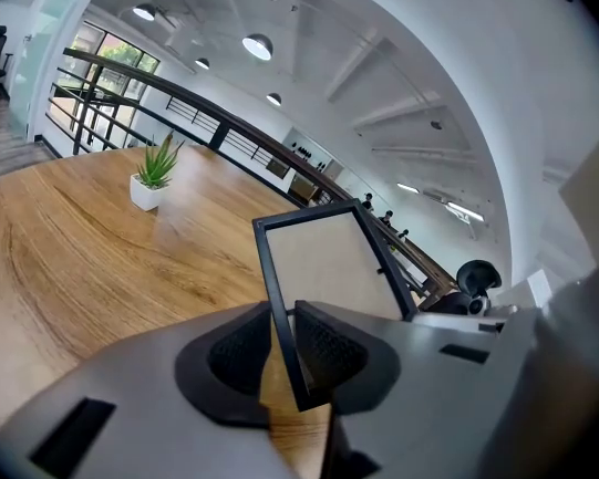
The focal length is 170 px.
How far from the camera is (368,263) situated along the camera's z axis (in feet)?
0.454

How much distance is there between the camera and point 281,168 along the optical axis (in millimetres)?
5339

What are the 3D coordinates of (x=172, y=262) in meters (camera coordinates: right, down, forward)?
(-0.171, 0.036, 0.189)

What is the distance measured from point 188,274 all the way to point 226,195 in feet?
1.031

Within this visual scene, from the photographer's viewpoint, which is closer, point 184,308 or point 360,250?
point 360,250

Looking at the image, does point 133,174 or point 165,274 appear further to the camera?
point 133,174

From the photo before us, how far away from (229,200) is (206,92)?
6.367 metres

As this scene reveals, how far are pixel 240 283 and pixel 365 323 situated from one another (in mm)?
217

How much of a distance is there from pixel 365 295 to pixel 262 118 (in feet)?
19.888

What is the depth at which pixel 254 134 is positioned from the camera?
0.772 metres

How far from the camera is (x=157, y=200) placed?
218 mm

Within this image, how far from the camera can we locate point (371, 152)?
525.5cm

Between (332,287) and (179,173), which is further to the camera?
(179,173)

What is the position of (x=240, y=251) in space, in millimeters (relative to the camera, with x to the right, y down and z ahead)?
(-113, 25, 311)

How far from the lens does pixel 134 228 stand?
172 millimetres

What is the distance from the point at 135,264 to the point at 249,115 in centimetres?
611.9

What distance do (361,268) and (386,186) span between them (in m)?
6.835

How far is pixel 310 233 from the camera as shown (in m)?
0.143

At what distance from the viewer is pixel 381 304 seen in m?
0.128

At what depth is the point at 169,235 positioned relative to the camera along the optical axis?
0.216 meters

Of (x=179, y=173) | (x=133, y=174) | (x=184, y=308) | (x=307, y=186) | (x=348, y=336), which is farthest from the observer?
(x=307, y=186)

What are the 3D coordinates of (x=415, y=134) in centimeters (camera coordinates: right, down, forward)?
(286.3, -242.1, 314.1)

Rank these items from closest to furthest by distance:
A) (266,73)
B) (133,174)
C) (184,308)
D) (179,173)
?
(184,308) → (133,174) → (179,173) → (266,73)
